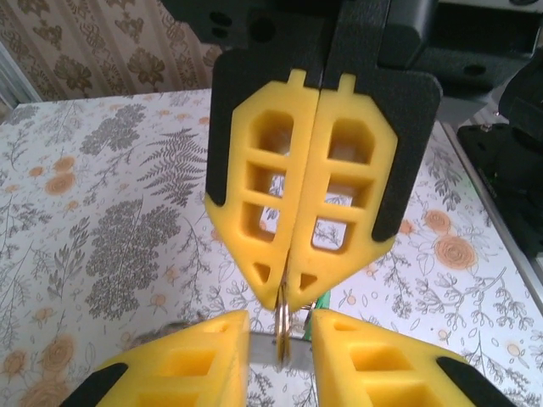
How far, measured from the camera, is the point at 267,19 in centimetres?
7.7

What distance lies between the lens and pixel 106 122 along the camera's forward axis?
0.535 metres

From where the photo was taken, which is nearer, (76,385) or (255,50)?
(255,50)

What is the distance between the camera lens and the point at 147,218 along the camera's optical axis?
39.8 cm

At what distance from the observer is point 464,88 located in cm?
10.6

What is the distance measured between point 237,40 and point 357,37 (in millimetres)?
46

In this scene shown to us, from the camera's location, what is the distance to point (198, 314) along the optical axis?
1.034ft

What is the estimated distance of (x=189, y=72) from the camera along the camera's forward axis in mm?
611

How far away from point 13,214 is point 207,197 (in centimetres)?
45.8

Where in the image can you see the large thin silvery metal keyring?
(281, 319)

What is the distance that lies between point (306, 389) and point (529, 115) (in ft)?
1.022

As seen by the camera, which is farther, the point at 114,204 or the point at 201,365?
the point at 114,204

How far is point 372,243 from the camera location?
0.083 metres

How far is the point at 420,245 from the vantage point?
1.125 feet

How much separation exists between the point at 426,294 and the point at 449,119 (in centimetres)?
23.5

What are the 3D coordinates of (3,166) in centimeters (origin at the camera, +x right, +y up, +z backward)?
(-40.1, 5.5, -48.5)

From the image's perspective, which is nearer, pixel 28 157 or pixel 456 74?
pixel 456 74

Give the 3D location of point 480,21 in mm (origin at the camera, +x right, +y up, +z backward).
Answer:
(55, 48, -87)
